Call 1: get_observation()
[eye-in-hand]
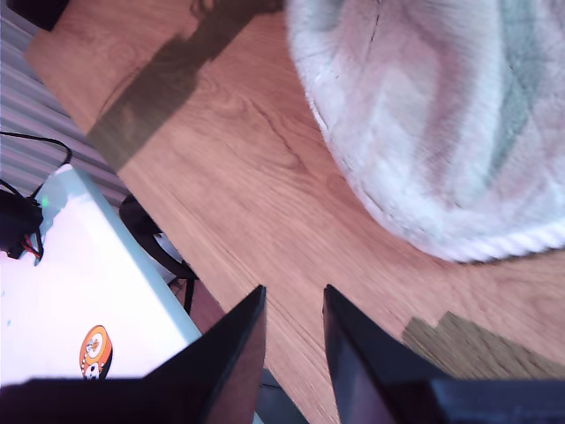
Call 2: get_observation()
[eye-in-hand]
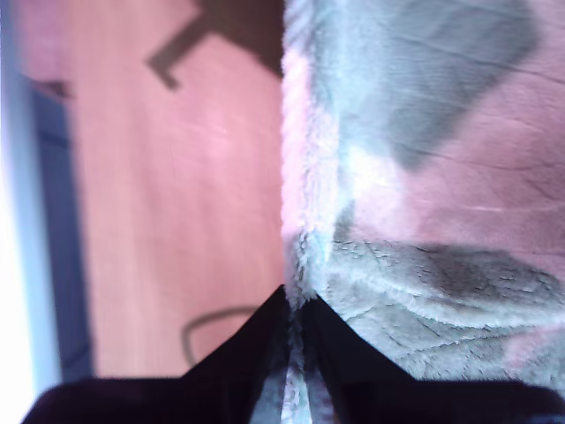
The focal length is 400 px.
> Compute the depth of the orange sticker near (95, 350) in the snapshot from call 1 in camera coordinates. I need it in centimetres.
About 29.1 cm.
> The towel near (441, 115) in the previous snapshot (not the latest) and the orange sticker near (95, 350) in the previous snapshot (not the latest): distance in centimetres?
About 27.7 cm.
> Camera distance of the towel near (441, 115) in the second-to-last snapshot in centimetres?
About 19.2 cm.
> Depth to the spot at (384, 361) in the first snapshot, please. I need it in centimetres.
About 8.4 cm.
